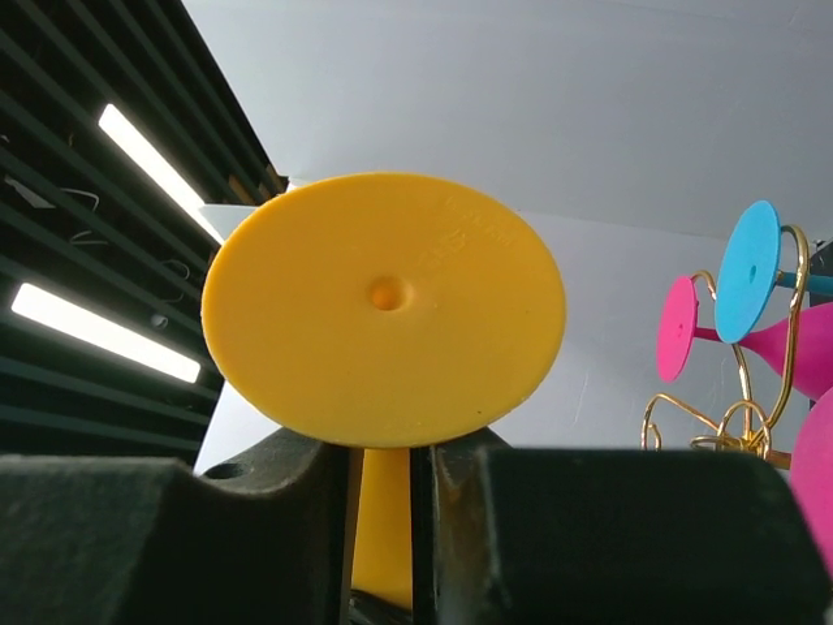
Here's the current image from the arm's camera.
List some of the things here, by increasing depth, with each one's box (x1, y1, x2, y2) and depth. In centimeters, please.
1. blue plastic wine glass: [715, 201, 833, 344]; 26.4 cm
2. pink plastic wine glass: [656, 276, 833, 400]; 35.4 cm
3. ceiling light: [12, 284, 200, 383]; 175.5 cm
4. ceiling light: [98, 104, 223, 243]; 197.7 cm

